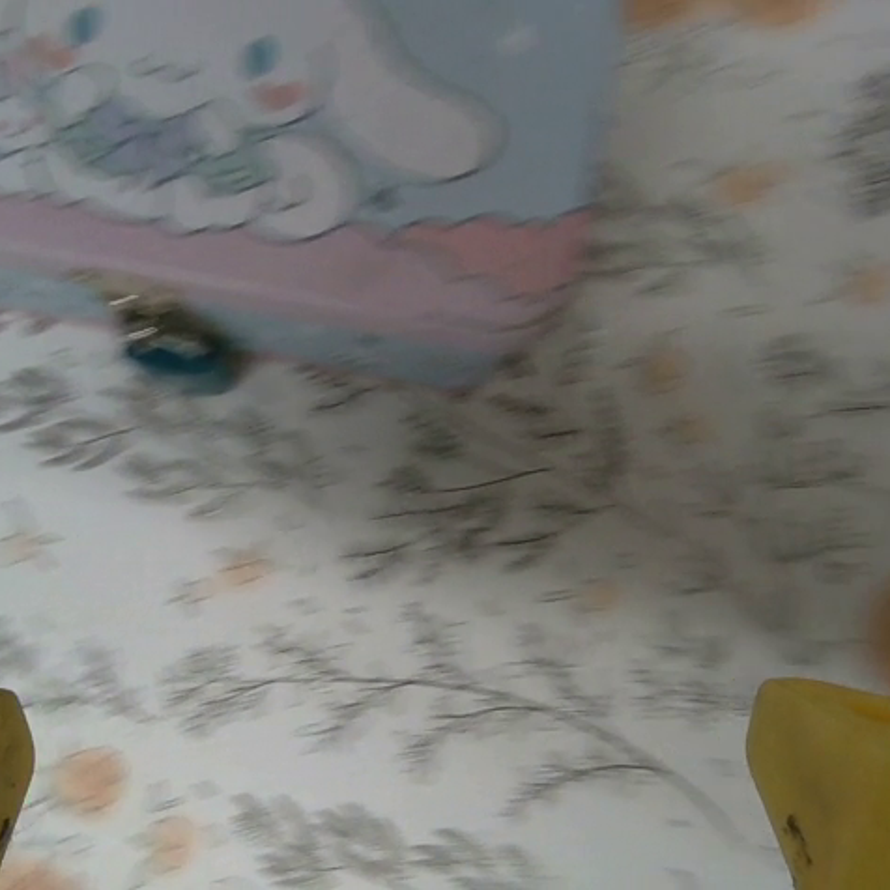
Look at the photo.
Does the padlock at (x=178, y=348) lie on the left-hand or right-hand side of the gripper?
left

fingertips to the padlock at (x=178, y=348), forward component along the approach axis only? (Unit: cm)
9.8

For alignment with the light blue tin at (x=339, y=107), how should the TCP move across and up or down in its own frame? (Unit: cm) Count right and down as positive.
[-0.9, -7.1]

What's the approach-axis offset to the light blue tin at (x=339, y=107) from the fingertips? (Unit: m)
0.084

